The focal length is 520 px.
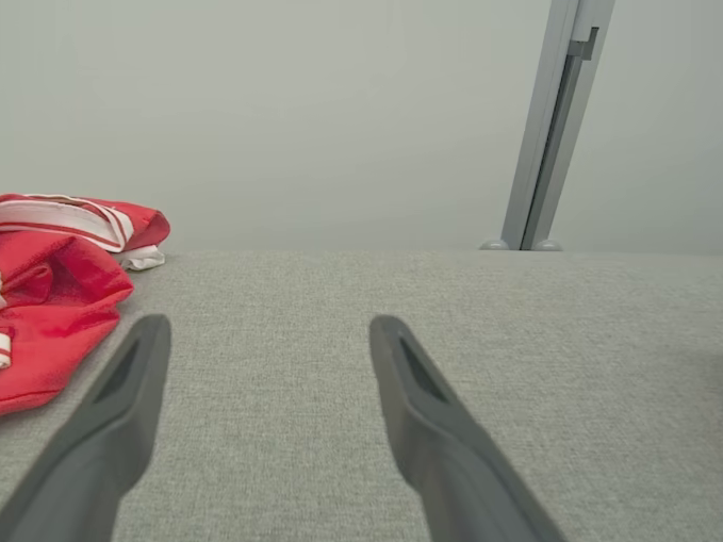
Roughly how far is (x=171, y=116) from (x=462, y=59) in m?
0.35

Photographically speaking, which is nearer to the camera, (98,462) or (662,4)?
(98,462)

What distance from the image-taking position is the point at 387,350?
98 millimetres

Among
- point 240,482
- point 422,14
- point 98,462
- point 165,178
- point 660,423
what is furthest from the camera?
point 165,178

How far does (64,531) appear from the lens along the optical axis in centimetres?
5.6

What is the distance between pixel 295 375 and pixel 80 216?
18.0 centimetres

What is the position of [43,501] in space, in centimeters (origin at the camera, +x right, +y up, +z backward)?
(-3.9, -2.9, -5.8)

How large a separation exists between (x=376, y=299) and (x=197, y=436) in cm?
15.3

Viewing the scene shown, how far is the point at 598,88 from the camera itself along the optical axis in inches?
25.63

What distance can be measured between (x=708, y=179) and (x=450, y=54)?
0.37m

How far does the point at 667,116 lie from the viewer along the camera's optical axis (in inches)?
26.42

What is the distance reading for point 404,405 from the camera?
0.09 meters

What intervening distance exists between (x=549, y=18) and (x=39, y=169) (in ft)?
2.12

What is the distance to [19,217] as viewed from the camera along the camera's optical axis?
11.51 inches

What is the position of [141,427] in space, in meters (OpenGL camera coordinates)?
(-0.034, -0.025, -0.076)

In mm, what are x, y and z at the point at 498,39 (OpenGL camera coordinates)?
(149, 256, -615)

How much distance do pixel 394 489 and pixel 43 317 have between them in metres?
0.21

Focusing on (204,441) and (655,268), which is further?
(655,268)

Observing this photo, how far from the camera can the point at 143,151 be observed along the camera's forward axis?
2.110 feet

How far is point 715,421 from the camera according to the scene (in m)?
0.26

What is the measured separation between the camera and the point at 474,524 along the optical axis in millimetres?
66

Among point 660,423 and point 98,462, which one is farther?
point 660,423

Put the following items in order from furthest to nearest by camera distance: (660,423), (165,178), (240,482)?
(165,178) > (660,423) > (240,482)
